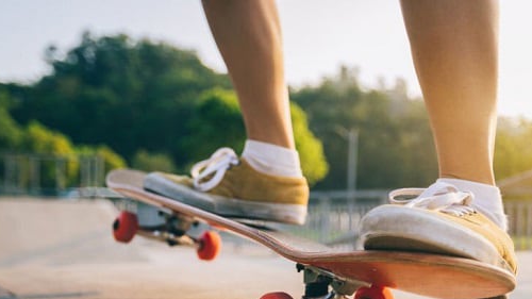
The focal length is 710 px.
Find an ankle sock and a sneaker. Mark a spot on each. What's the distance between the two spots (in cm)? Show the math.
Ankle sock: at (271, 159), depth ~ 116.7 cm
Sneaker: at (235, 190), depth ~ 117.2 cm
Gap in the image plane ~ 8.0 cm
Depth gap = 117.2 - 116.7 = 0.5 cm
Total distance = sqrt(gap in the image plane**2 + depth gap**2) = sqrt(8.0**2 + 0.5**2) = 8.0 cm
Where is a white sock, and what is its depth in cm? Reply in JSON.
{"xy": [484, 199], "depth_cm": 86.6}
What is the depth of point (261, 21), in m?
1.134
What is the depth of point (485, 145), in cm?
87.6
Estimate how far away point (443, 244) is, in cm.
73.7
